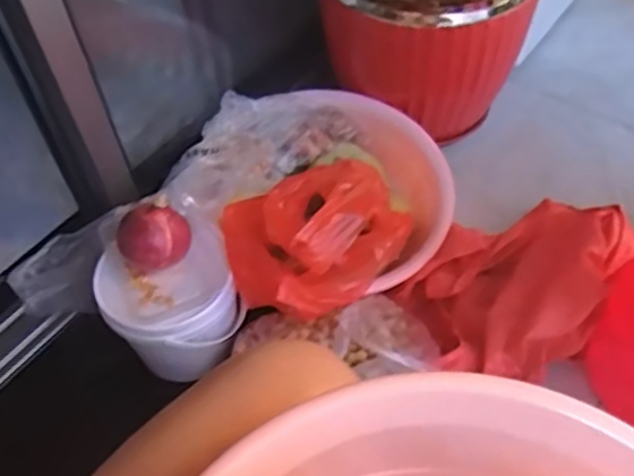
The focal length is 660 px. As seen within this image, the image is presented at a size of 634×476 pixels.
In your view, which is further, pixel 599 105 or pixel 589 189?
pixel 599 105

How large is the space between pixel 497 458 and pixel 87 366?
2.199 feet

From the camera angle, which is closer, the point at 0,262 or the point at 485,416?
the point at 485,416

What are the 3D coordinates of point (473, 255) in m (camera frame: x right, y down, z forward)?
(0.194, 0.022, 0.816)

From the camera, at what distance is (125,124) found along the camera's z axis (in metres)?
0.996

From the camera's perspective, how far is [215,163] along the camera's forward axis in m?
0.896

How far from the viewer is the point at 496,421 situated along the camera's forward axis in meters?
0.346

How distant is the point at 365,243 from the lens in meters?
0.733

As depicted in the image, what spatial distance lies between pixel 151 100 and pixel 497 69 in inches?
21.13

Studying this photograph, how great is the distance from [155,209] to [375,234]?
24.5 centimetres

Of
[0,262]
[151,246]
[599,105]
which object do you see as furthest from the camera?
[599,105]

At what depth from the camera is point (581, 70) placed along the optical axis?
1231 mm

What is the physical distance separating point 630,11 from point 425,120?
60.2cm

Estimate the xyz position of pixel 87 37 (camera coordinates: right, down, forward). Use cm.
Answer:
(-41.0, -35.7, 117.8)

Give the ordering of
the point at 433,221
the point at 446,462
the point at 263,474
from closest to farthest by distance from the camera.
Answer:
the point at 263,474
the point at 446,462
the point at 433,221

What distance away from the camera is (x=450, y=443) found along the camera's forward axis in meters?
0.363

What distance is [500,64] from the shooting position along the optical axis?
3.173 feet

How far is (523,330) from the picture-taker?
752 mm

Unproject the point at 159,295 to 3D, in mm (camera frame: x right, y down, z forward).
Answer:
(-182, 66, 760)

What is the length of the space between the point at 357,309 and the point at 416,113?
0.421 meters

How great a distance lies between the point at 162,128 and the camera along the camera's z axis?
101.1 centimetres

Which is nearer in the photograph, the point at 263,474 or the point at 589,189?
the point at 263,474

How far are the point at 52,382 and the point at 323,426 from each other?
0.652 m
